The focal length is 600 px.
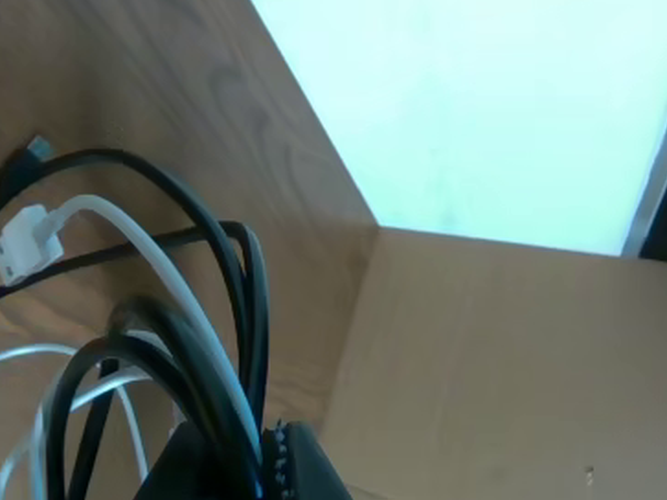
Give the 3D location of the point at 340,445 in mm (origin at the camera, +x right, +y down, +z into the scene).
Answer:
(7, 300, 927)

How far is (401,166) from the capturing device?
81.5cm

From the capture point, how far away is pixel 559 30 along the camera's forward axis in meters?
0.510

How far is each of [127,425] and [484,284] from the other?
62.5 cm

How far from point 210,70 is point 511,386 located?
0.629 metres

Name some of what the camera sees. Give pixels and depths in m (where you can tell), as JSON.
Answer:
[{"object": "cardboard wall", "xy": [535, 375], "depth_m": 0.887}, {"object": "white plug", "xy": [24, 241]}]

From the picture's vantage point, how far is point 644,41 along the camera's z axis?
1.654 feet

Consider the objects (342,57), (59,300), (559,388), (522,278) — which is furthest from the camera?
(522,278)

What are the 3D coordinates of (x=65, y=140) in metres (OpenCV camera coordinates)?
(-0.176, -0.072, 0.369)

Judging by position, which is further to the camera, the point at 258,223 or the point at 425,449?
the point at 425,449

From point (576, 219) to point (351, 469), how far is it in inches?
18.71

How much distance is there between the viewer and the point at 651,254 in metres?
0.906

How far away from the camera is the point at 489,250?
97.0cm

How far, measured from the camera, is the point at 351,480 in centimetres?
90.6

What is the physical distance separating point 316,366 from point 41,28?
636mm

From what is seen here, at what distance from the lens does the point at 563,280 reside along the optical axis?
3.029ft

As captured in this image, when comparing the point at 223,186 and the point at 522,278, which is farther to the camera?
the point at 522,278

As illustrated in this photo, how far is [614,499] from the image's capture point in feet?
2.656
